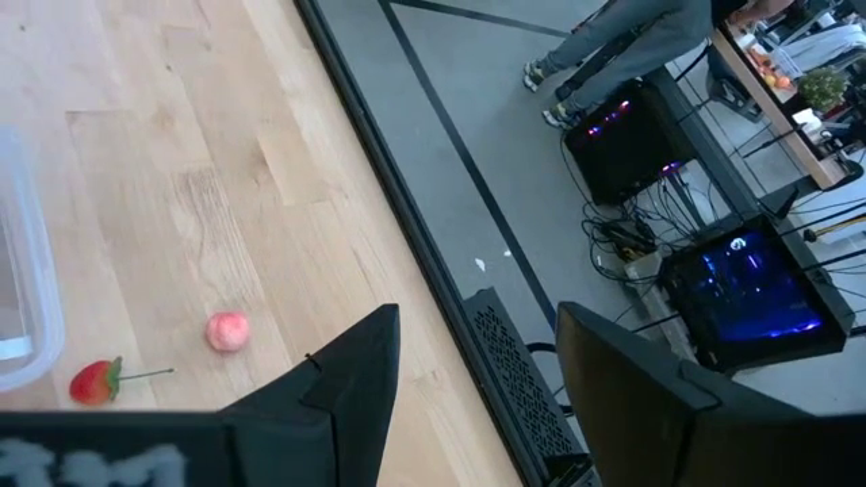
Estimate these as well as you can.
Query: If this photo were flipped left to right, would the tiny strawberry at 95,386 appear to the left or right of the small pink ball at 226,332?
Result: right
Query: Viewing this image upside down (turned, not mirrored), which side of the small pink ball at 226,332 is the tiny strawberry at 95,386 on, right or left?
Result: right
